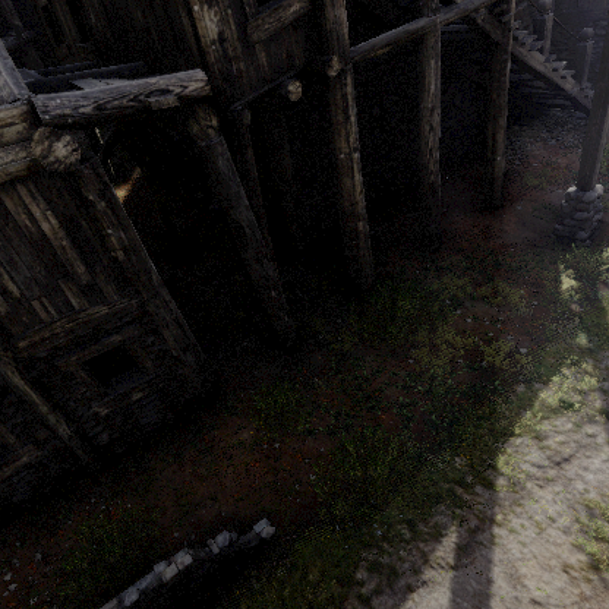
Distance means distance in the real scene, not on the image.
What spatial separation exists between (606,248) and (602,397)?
4.74 metres

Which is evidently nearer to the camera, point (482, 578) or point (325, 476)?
point (482, 578)

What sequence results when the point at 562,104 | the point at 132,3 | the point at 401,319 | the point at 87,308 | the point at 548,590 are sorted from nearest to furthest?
the point at 548,590 → the point at 87,308 → the point at 132,3 → the point at 401,319 → the point at 562,104

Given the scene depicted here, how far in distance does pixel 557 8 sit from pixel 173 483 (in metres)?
19.6

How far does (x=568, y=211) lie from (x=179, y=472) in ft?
33.3

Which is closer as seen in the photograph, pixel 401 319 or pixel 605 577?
pixel 605 577

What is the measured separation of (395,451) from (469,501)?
1.18 m

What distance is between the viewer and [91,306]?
695 centimetres

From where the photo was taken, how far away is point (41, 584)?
643 cm

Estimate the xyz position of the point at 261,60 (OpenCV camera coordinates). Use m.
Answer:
(-0.75, -3.92, 7.75)

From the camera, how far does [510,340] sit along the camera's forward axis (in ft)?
31.8

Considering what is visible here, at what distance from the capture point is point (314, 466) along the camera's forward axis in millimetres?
7791

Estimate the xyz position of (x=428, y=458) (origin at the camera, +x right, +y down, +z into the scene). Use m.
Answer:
(1.91, 2.48, 7.69)

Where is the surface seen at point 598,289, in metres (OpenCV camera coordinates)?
(5.88, -0.27, 10.52)

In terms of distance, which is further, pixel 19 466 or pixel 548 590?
pixel 19 466

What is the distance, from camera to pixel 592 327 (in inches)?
378

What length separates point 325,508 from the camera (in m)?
7.16

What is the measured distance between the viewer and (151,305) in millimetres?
7496

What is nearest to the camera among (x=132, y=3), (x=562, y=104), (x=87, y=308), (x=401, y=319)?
(x=87, y=308)

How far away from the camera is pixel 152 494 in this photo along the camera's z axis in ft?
24.1

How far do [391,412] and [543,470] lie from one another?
2375 millimetres

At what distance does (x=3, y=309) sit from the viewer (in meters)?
6.13

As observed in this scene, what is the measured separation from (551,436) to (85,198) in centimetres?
779
